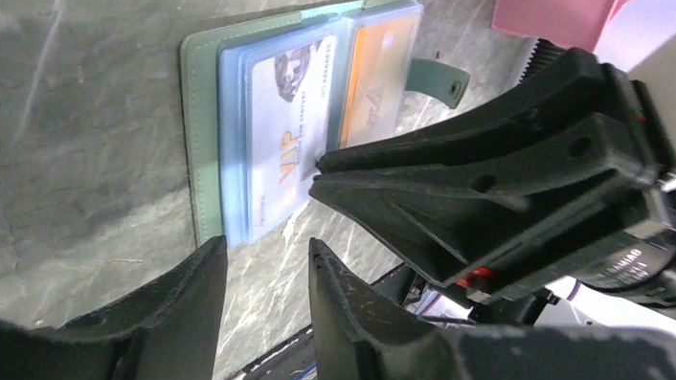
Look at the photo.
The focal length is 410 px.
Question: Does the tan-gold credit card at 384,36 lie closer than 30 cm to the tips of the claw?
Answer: yes

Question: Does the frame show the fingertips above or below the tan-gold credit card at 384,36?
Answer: below

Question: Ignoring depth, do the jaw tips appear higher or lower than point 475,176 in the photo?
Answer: lower

